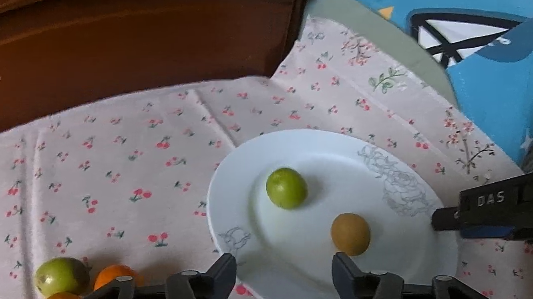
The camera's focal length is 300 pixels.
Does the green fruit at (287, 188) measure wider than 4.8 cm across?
no
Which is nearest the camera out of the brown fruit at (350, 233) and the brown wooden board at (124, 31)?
the brown fruit
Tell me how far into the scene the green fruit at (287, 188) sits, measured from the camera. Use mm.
215 mm
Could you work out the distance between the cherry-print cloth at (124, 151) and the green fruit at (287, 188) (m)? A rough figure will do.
0.15 m
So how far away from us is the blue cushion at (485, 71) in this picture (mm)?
199 mm
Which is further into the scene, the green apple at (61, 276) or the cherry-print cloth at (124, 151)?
the cherry-print cloth
